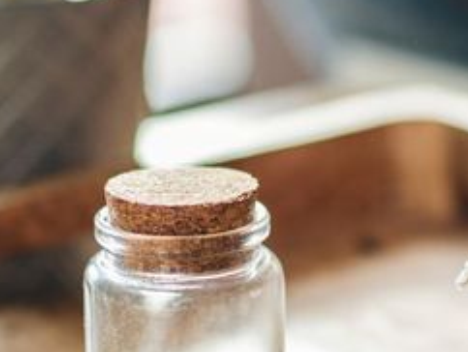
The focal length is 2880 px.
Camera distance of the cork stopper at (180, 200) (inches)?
Around 22.6 in.
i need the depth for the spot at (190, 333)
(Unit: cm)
58.8 cm, roughly.
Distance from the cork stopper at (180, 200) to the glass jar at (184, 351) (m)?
Roughly 0.035 m in a straight line.
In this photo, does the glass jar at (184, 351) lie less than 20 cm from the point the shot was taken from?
no
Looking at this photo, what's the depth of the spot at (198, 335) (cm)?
Maybe 58.9 cm.
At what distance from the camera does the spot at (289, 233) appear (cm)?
Roughly 75.0 cm.
